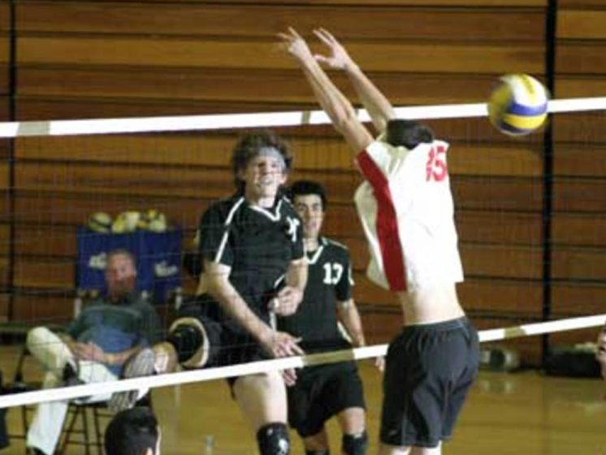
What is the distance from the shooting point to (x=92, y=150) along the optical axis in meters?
22.2

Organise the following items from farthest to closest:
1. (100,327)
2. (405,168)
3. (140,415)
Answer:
(100,327) > (405,168) > (140,415)

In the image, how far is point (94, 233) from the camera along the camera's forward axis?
20.4 metres

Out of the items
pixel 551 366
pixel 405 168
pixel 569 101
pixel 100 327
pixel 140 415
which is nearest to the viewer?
pixel 140 415

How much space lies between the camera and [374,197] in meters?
12.0

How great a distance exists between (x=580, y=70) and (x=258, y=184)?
8336 mm

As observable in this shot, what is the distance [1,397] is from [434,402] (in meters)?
1.88

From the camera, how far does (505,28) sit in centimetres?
2115

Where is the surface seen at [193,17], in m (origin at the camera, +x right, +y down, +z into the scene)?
(-0.84, -1.61, 22.10)

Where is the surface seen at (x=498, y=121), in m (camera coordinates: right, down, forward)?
(0.87, -0.47, 12.83)

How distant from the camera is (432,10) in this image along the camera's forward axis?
21.4m

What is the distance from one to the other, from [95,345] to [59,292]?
16.8 ft

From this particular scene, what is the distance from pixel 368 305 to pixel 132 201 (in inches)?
78.2

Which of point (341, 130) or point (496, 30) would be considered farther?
point (496, 30)

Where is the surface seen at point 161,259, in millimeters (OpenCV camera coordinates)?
(-1012, 228, 20571)

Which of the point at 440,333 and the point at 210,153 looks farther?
the point at 210,153

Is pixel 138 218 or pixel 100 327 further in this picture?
pixel 138 218

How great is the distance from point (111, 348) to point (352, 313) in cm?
272

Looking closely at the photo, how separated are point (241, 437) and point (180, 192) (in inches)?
184

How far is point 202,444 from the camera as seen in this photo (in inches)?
683

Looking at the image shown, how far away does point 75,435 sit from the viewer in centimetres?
1778

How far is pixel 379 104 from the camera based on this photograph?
12.5m

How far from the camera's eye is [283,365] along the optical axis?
13.0 meters
